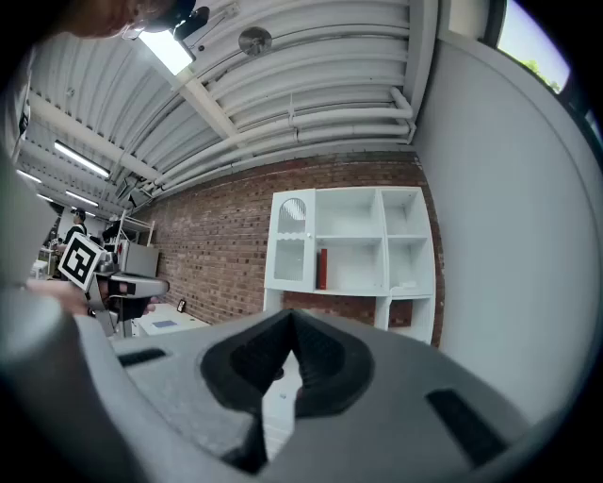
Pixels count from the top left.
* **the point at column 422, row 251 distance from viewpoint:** 70.9 cm
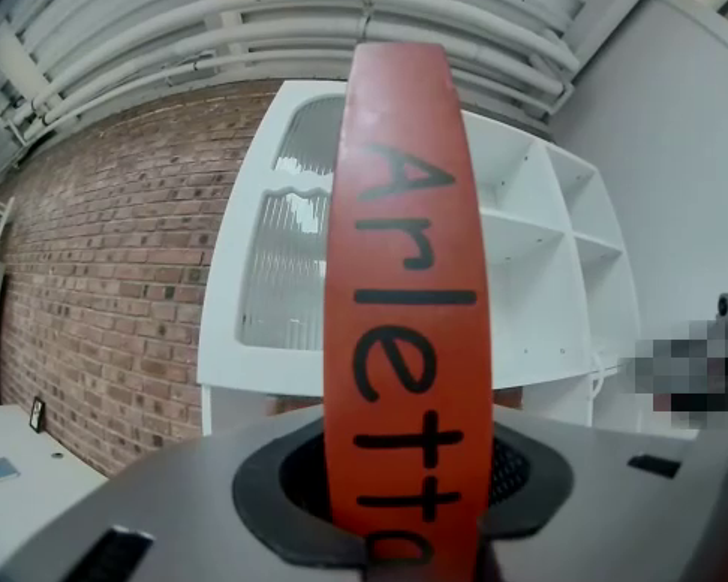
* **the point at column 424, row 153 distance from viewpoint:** 6.7 cm
